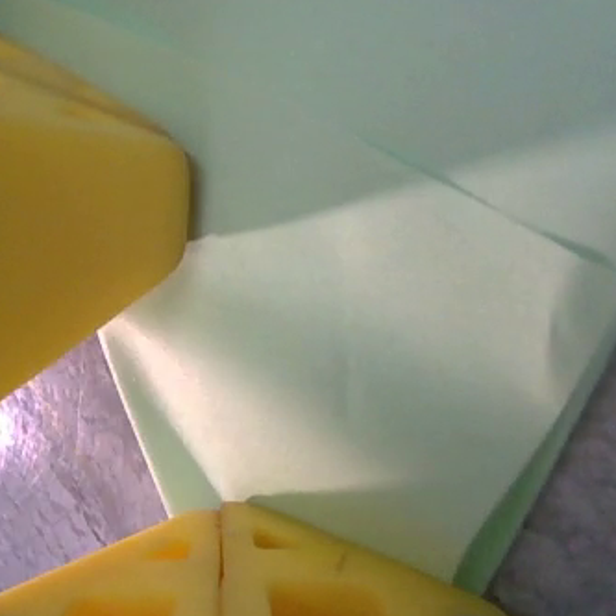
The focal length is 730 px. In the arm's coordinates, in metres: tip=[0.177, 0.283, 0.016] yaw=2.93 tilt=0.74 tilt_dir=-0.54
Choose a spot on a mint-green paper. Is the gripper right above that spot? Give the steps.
Mint-green paper: at (448, 58)
Going straight down, the gripper lands at: (234, 536)
Error right in the image ≈ 0.027 m
Error up in the image ≈ 0.059 m
Image right, in the arm's axes = (cos(yaw), sin(yaw)) = (cos(2.93), sin(2.93)) = (-0.978, 0.210)
Image up, in the arm's axes = (-sin(yaw), cos(yaw)) = (-0.210, -0.978)
Move = error right × image right + error up × image up = 0.027 × (-0.978, 0.210) + 0.059 × (-0.210, -0.978) = (-0.039, -0.052) m
New position = tip + move = (0.177, 0.283) + (-0.039, -0.052) = (0.138, 0.231) m
Length of the move = √((-0.039)² + (-0.052)²) = 0.065 m
Lined up (within 0.02 m)? 0.065 ≥ 0.02, so no
